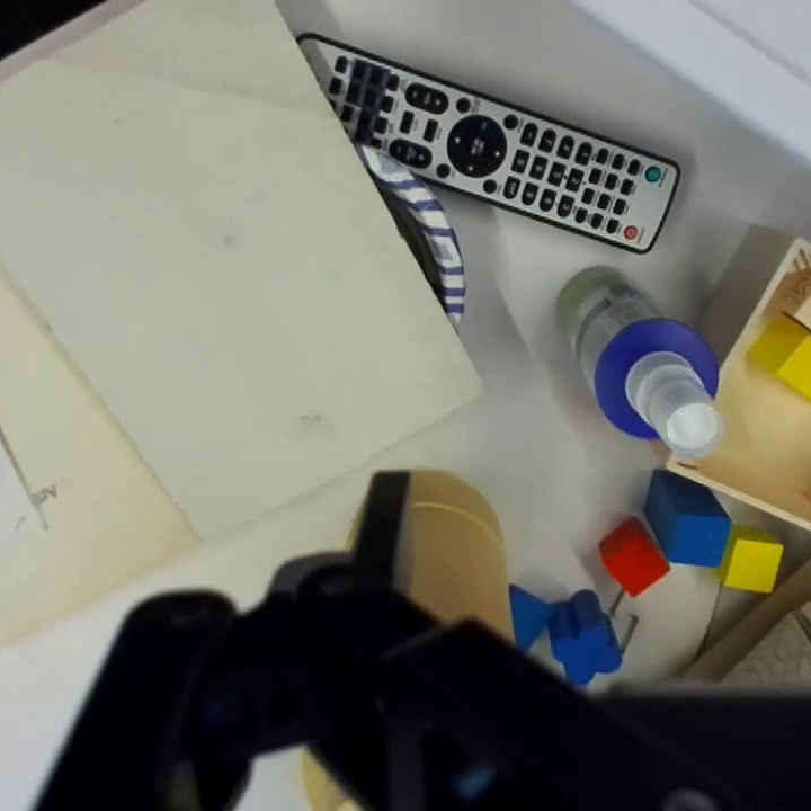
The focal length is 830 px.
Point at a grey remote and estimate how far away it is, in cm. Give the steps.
Pixel: (472, 142)
Endpoints: (324, 90), (666, 212)
Apparent size = √((666 - 324)² + (212 - 90)²) = 363 px
Real size ≈ 18.3 cm
Distance = focal length · real size / apparent size = 830 · 18.3 / 363 = 41.8 cm
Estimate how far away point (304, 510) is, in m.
0.47
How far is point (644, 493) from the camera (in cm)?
49.4
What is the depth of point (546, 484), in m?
0.49
